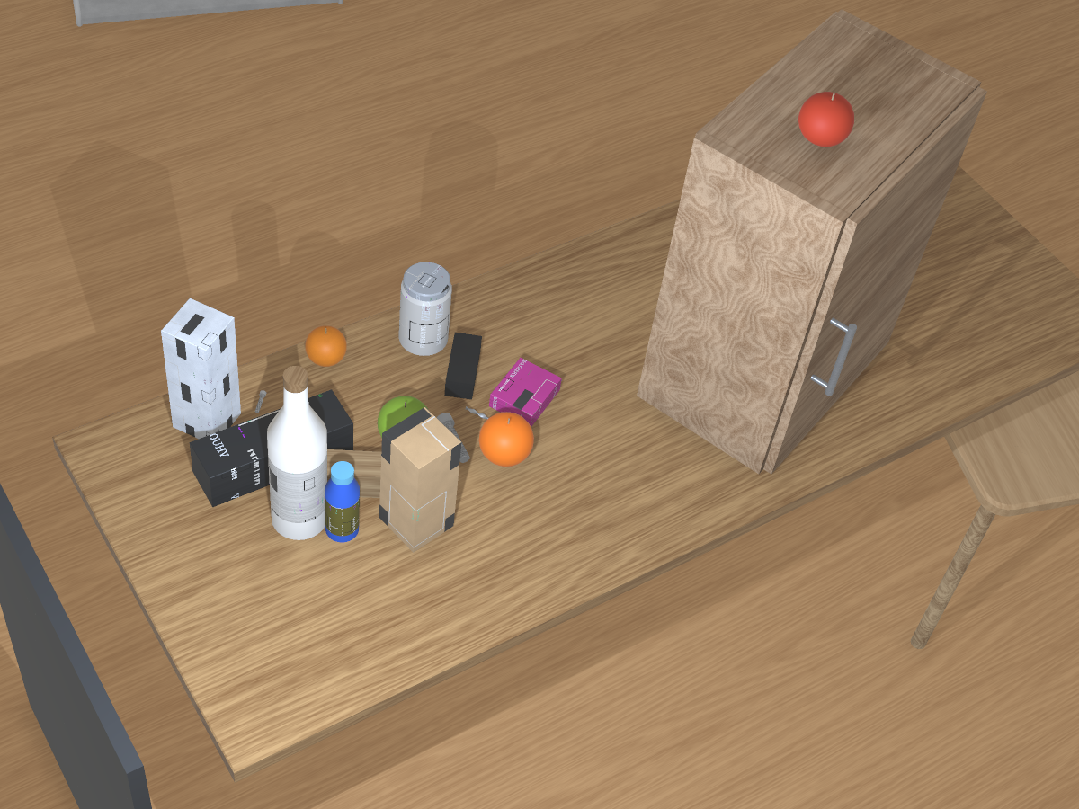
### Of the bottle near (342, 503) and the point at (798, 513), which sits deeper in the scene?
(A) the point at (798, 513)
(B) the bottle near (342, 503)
A

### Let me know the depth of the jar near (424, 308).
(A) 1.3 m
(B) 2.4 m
B

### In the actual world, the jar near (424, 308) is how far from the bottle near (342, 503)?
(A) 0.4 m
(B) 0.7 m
A

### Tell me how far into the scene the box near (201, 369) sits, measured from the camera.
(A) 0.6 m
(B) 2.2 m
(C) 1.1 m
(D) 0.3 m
B

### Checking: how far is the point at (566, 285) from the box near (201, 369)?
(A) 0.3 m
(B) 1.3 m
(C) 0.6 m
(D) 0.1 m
C

